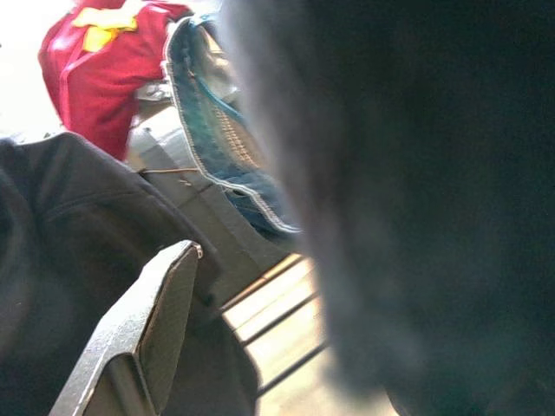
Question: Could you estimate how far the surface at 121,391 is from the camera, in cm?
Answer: That's 7cm.

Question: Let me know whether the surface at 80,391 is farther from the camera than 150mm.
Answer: no

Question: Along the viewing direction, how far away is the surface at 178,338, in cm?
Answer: About 9cm from the camera.

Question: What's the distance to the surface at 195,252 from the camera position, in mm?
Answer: The camera is 102mm from the surface at 195,252.

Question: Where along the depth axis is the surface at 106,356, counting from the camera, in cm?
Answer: Close to 7cm.

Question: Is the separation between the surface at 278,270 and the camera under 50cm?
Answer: no

